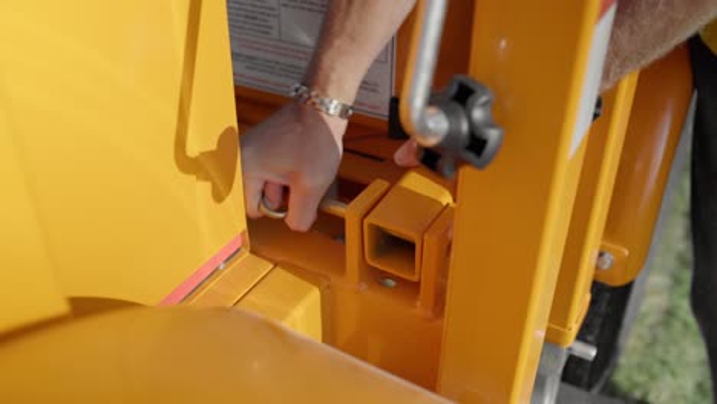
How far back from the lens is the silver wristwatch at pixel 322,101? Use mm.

about 1041 millimeters

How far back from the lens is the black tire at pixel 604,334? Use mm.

about 1529 millimeters

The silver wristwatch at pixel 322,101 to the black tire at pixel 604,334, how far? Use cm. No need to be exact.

about 69 centimeters

